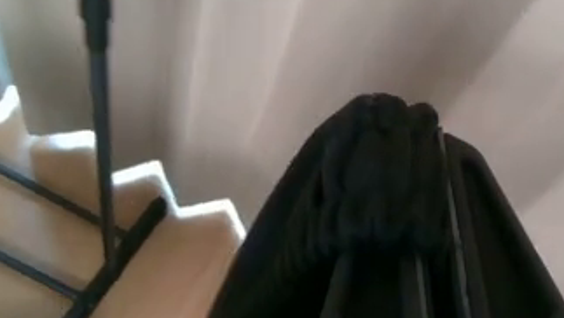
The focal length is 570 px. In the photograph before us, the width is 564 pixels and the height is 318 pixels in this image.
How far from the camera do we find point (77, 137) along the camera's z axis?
4.759ft

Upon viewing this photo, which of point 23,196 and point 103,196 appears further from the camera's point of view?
point 23,196

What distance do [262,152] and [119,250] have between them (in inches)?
16.15

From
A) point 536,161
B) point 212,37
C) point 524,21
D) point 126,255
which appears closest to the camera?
point 524,21

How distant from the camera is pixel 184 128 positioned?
1119 millimetres

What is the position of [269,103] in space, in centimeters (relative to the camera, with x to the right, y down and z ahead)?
(-1.6, -9.9, 105.5)

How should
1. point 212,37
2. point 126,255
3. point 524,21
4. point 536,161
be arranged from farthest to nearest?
point 126,255 → point 212,37 → point 536,161 → point 524,21

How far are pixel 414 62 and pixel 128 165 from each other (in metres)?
0.849

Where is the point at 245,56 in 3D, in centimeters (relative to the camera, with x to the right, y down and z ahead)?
(-5.4, -16.4, 95.0)

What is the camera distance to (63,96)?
1294 millimetres

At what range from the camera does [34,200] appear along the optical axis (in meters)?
1.367

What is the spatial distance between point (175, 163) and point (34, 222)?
1.143 ft

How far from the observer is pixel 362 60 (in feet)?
2.530

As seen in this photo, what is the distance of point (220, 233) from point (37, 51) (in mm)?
552

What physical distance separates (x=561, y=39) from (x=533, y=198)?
295 millimetres

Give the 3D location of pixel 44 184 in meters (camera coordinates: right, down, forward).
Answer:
(-0.524, 0.059, 1.393)

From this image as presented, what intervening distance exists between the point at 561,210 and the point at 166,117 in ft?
2.558

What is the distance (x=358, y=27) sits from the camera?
73.1cm

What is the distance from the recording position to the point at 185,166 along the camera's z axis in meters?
1.231

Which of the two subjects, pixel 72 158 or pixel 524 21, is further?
pixel 72 158

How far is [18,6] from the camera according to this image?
3.502 ft

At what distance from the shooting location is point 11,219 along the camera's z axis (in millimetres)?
1332

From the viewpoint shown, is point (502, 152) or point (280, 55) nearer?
point (502, 152)
